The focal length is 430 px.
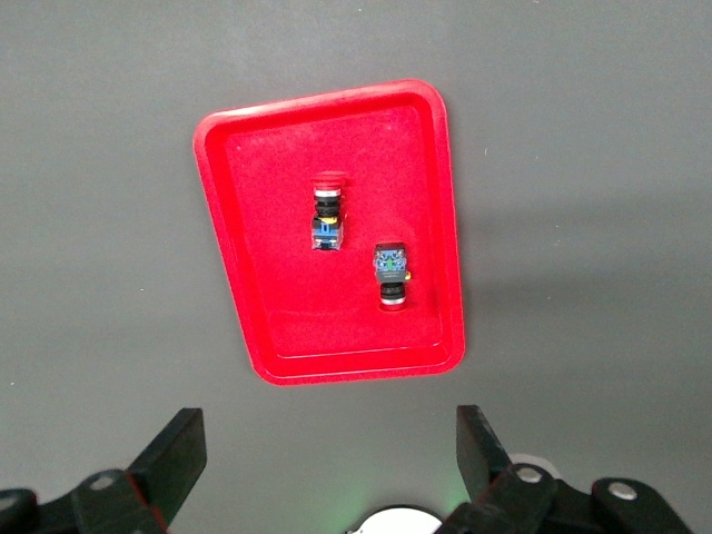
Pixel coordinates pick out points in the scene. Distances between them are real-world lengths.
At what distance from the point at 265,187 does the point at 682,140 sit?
44.1 cm

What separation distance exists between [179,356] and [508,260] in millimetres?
442

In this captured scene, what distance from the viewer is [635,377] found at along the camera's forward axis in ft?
1.74

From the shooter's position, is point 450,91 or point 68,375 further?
point 68,375

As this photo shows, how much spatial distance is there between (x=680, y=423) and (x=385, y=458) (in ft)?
1.27

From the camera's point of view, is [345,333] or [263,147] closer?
[263,147]

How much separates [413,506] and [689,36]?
2.161ft

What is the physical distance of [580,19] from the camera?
406 mm

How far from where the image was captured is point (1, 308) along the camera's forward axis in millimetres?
579

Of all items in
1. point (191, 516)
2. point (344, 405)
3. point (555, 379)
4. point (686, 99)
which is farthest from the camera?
point (191, 516)

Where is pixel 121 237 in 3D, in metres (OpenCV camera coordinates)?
(-0.293, -0.042, 0.528)

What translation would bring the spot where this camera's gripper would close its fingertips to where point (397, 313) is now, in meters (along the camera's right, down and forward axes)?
(0.055, -0.014, 0.339)

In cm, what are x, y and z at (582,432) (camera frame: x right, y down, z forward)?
(29.5, 21.2, 56.6)

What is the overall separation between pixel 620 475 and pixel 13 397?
0.87 meters

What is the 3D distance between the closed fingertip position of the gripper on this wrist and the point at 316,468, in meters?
0.52

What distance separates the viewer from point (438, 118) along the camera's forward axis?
423 millimetres

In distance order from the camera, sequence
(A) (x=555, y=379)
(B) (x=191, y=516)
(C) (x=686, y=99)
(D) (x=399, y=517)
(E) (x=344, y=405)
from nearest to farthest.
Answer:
(C) (x=686, y=99)
(A) (x=555, y=379)
(E) (x=344, y=405)
(D) (x=399, y=517)
(B) (x=191, y=516)

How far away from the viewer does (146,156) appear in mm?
490

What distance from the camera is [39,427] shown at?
649mm

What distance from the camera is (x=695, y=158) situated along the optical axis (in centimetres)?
43.9

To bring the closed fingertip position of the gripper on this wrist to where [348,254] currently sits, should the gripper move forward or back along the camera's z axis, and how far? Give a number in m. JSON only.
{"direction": "forward", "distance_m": 0.346}

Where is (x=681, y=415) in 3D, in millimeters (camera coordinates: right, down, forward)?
(409, 183, 543)

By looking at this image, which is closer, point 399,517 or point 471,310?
point 471,310

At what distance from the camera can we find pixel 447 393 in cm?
56.3

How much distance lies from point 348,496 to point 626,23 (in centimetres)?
67.5

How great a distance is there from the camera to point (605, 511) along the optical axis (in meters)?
0.09

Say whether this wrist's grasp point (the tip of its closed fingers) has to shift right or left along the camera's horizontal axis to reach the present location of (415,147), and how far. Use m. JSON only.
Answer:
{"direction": "right", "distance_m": 0.070}
